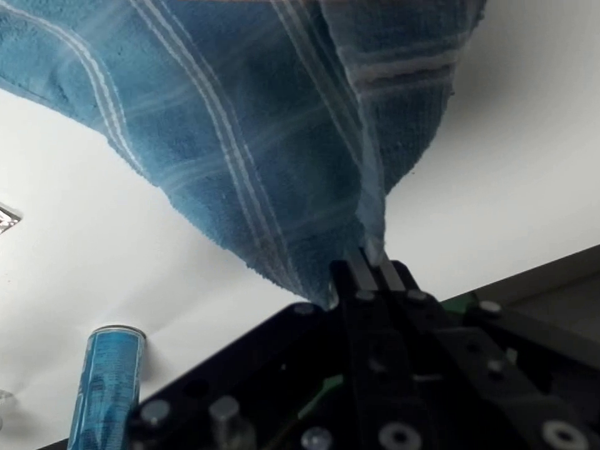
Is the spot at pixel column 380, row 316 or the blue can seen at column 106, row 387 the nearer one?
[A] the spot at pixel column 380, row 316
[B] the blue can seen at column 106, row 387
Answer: A
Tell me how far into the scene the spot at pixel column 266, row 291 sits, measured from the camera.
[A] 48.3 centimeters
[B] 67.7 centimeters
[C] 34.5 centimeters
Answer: A
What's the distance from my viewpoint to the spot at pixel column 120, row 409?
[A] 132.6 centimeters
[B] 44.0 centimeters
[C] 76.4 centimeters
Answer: B
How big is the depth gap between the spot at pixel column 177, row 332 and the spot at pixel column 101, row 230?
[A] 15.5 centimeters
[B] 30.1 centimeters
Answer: A
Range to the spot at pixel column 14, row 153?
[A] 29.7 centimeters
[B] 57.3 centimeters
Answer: A
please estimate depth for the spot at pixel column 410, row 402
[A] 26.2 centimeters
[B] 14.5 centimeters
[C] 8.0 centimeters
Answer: C
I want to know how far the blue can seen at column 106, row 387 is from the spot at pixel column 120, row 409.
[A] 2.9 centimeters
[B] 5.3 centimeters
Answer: A
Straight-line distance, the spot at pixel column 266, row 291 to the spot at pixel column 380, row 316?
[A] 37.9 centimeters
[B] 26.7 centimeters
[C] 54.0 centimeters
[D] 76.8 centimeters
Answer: A
